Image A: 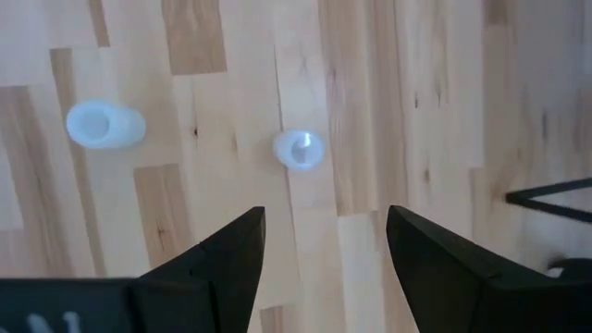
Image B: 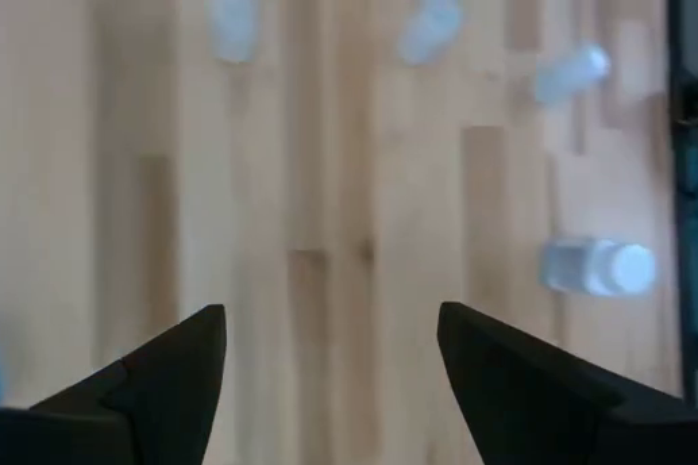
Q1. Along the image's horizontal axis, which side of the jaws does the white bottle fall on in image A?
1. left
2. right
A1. 1

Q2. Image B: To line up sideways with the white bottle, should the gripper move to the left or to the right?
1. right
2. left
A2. 1

